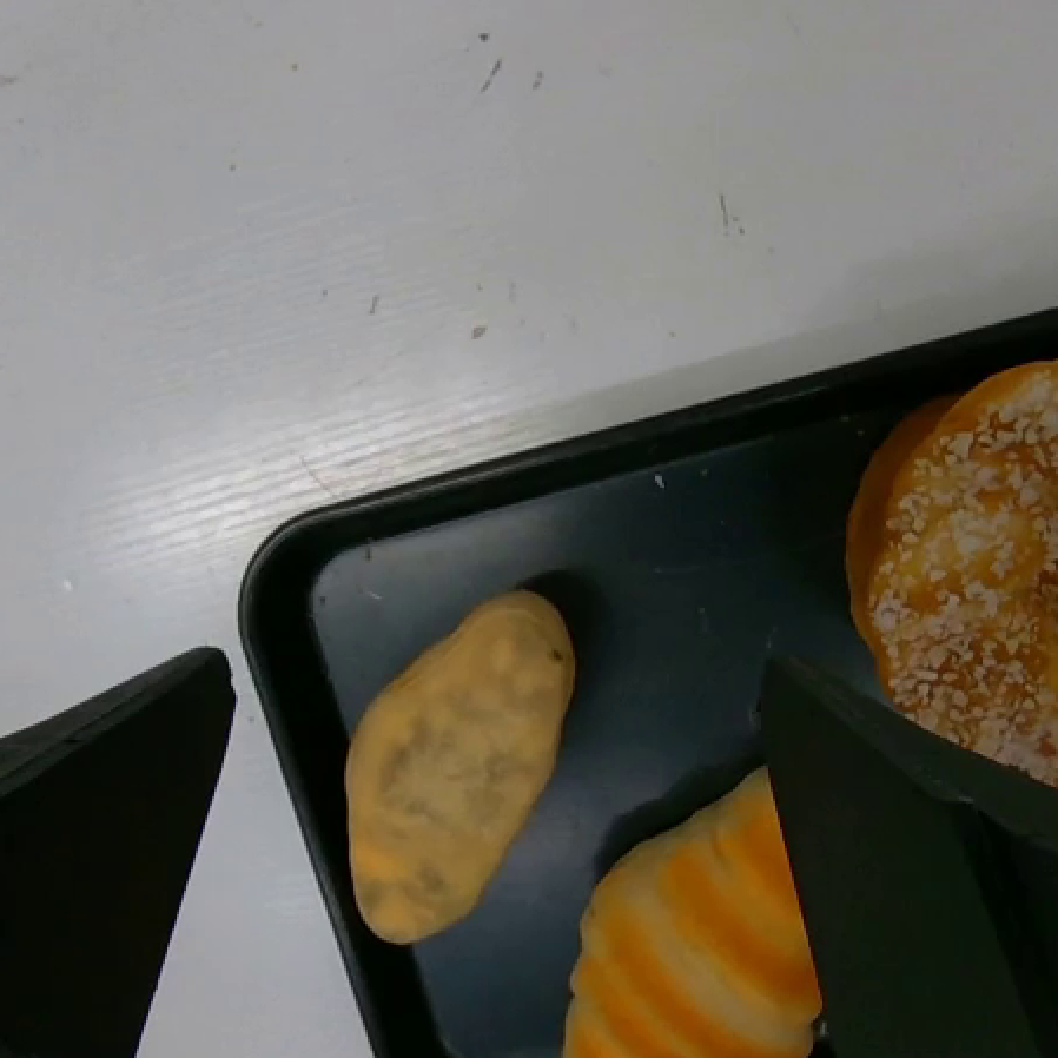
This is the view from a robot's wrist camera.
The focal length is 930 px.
Question: How wide is the bread at (x=455, y=743) where the fingers would close on it? (in inches) Leave out the unit.
Answer: 2.4

Question: How far does the striped croissant at (x=691, y=986) sit from the bread at (x=455, y=743)? (in inches) Leave out the unit.
Answer: 4.0

